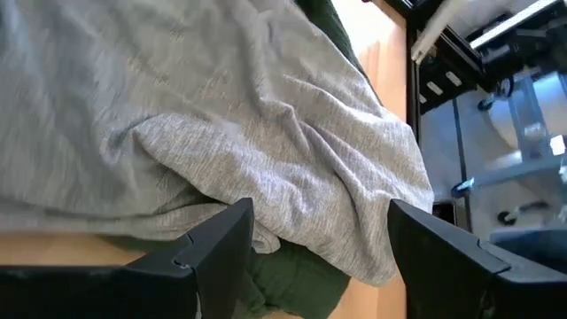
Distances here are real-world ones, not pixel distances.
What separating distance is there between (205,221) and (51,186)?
0.348ft

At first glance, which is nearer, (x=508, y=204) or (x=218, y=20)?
(x=218, y=20)

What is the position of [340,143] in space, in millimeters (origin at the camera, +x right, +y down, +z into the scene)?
(41, -13, 217)

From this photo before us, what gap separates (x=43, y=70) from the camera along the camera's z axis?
0.15 m

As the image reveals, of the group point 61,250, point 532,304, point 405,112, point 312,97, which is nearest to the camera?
point 532,304

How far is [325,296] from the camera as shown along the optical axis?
0.20 m

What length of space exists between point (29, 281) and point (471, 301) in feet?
0.26

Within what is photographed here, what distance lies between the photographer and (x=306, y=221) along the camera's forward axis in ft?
0.58

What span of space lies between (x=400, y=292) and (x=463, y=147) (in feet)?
7.53

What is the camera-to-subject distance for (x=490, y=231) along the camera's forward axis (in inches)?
79.55

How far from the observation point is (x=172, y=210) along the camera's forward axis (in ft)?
0.52

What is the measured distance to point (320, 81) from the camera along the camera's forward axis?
23.4 cm

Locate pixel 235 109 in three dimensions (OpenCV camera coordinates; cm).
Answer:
(-3.4, -3.5, 19.5)

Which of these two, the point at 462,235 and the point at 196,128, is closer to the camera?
the point at 462,235

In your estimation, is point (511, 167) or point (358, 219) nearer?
point (358, 219)

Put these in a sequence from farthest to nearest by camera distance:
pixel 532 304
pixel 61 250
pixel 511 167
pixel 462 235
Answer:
pixel 511 167 → pixel 61 250 → pixel 462 235 → pixel 532 304

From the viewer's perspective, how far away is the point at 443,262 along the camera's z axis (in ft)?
0.23

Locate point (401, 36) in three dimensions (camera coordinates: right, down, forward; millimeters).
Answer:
(206, -222, 507)

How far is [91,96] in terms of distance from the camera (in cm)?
15.1

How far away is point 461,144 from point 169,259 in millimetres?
2552

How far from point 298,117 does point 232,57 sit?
6.3 centimetres

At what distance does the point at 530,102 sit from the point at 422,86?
6.502 ft

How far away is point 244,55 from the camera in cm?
20.4
